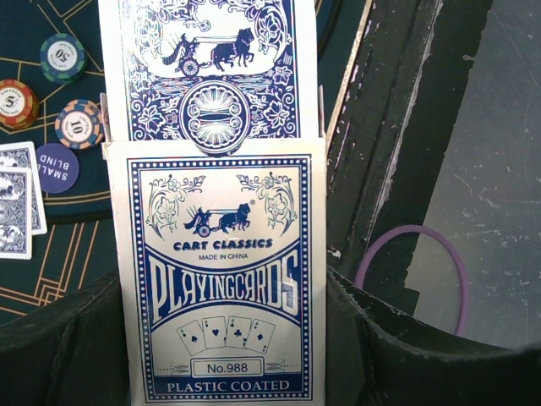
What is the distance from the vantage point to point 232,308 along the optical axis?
9.2cm

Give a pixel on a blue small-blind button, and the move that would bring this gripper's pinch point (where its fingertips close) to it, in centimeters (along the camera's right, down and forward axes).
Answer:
(56, 167), offset (-18.5, -5.9, 18.2)

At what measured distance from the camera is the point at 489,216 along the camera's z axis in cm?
37.6

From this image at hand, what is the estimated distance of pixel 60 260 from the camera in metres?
0.339

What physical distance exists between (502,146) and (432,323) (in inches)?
7.49

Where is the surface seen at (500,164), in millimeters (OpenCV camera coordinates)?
(230, -38, 376)

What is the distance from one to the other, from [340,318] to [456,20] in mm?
376

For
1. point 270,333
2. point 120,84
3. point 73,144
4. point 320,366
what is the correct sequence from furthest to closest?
point 73,144, point 120,84, point 270,333, point 320,366

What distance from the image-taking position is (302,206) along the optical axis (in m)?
0.110

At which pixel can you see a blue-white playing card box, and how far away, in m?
(221, 288), 0.110 m

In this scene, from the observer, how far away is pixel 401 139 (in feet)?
1.197

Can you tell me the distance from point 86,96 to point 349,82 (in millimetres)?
254

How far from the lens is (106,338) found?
93 millimetres

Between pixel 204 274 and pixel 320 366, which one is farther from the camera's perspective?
pixel 204 274

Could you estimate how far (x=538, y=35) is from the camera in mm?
376

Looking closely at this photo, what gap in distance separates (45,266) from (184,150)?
1.026 feet

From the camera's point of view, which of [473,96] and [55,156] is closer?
[55,156]

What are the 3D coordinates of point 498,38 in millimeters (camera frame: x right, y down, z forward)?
(224, -162, 371)

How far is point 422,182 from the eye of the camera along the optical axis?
368 millimetres
